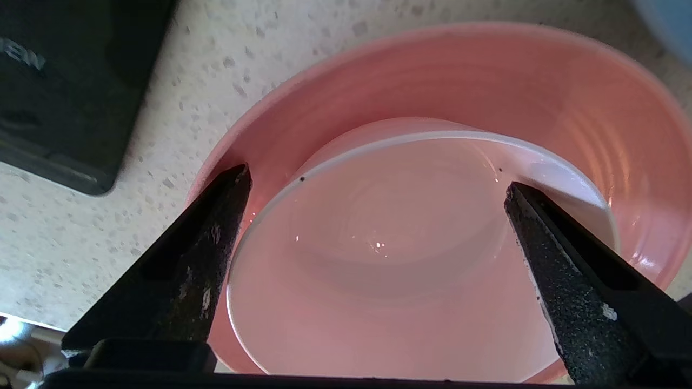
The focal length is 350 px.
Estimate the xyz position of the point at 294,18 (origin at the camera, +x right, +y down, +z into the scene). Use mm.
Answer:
(-17, -56, 108)

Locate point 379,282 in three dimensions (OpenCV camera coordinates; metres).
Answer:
(0.013, 0.035, 0.149)

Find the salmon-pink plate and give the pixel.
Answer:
(540, 92)

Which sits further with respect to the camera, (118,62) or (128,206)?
(128,206)

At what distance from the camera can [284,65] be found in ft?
0.378

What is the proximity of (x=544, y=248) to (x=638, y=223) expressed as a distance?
0.233ft

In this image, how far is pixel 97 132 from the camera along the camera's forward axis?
11.7 centimetres

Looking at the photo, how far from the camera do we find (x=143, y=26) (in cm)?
10.2

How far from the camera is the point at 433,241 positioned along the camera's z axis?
144 millimetres

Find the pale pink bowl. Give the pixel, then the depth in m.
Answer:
[389, 249], 0.146 m

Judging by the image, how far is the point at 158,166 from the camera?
13.2cm

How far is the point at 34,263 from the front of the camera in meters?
0.154

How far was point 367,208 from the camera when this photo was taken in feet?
0.445

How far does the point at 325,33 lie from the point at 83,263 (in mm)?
146

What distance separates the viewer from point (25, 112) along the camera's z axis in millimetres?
113

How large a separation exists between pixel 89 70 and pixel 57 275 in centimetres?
10.5

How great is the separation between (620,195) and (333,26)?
0.405ft

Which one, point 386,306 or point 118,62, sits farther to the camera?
point 386,306
